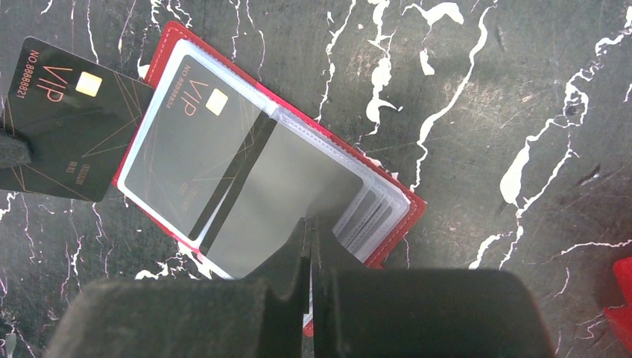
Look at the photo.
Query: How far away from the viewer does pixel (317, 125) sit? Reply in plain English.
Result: Approximately 157 mm.
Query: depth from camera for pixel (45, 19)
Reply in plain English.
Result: Depth: 183 mm.
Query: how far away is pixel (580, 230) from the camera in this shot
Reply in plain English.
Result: Looks like 142 mm.
